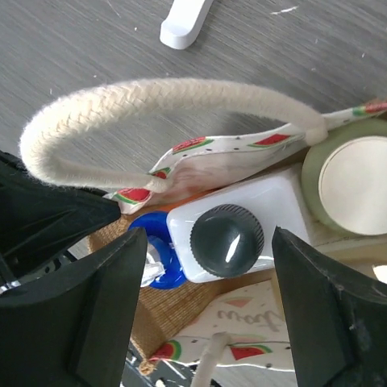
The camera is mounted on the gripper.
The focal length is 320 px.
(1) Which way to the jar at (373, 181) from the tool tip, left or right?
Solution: right
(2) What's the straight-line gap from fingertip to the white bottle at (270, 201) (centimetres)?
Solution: 3.5 centimetres
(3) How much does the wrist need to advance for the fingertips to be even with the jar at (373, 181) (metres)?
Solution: 0.017 metres
